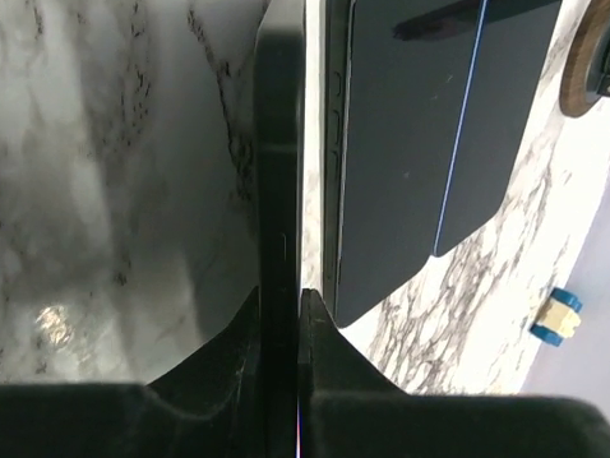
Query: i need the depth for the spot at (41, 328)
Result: I'd estimate 12.1 centimeters.
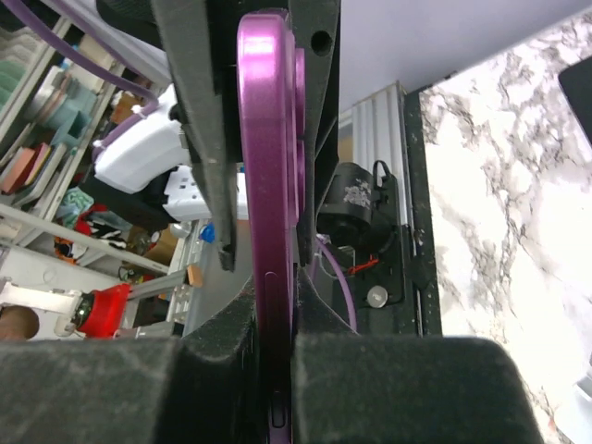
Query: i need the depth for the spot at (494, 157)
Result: I'd estimate 45.6 centimeters.
